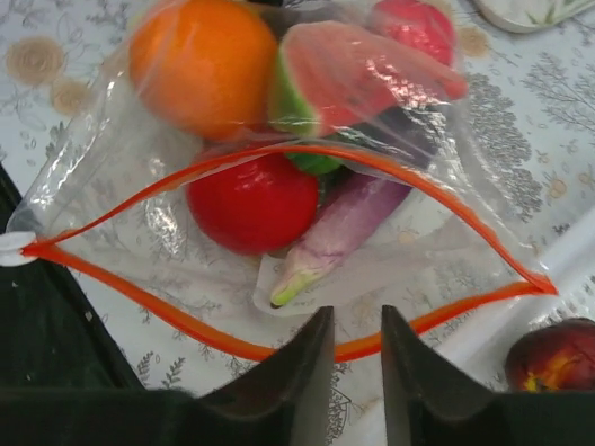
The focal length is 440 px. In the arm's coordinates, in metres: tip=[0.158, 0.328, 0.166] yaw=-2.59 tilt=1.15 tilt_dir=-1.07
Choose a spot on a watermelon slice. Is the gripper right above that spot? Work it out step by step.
Watermelon slice: at (342, 73)
Where the gripper would land: (333, 349)
Gap right in the picture ≈ -0.006 m, after correcting for the viewing angle (in raw pixels, the point is right of the landing spot)
Gap up in the picture ≈ 0.109 m
Picture right, in the arm's axes = (cos(yaw), sin(yaw)) = (cos(-2.59), sin(-2.59)) = (-0.852, -0.524)
Picture up, in the arm's axes = (-sin(yaw), cos(yaw)) = (0.524, -0.852)
Move = gap right × picture right + gap up × picture up = -0.006 × (-0.852, -0.524) + 0.109 × (0.524, -0.852) = (0.062, -0.090) m
Goal = tip + move = (0.158, 0.328) + (0.062, -0.090) = (0.220, 0.238) m
Distance to move = √(0.062² + (-0.090)²) = 0.109 m
Lined up (within 0.02 m)? 0.109 ≥ 0.02, so no
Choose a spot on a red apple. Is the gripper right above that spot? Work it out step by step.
Red apple: at (575, 355)
Where the gripper would land: (333, 349)
Gap right in the picture ≈ 0.128 m
Gap up in the picture ≈ -0.007 m
Picture right, in the arm's axes = (cos(yaw), sin(yaw)) = (cos(-2.59), sin(-2.59)) = (-0.852, -0.524)
Picture up, in the arm's axes = (-sin(yaw), cos(yaw)) = (0.524, -0.852)
Move = gap right × picture right + gap up × picture up = 0.128 × (-0.852, -0.524) + (-0.007) × (0.524, -0.852) = (-0.113, -0.061) m
Goal = tip + move = (0.158, 0.328) + (-0.113, -0.061) = (0.045, 0.267) m
Distance to move = √((-0.113)² + (-0.061)²) = 0.128 m
Lined up (within 0.02 m)? 0.128 ≥ 0.02, so no
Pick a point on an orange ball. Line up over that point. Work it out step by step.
Orange ball: at (201, 51)
Where the gripper would land: (333, 349)
Gap right in the picture ≈ -0.071 m
Gap up in the picture ≈ 0.127 m
Picture right, in the arm's axes = (cos(yaw), sin(yaw)) = (cos(-2.59), sin(-2.59)) = (-0.852, -0.524)
Picture up, in the arm's axes = (-sin(yaw), cos(yaw)) = (0.524, -0.852)
Move = gap right × picture right + gap up × picture up = -0.071 × (-0.852, -0.524) + 0.127 × (0.524, -0.852) = (0.127, -0.071) m
Goal = tip + move = (0.158, 0.328) + (0.127, -0.071) = (0.285, 0.257) m
Distance to move = √(0.127² + (-0.071)²) = 0.145 m
Lined up to begin with (within 0.02 m)? 0.145 ≥ 0.02, so no
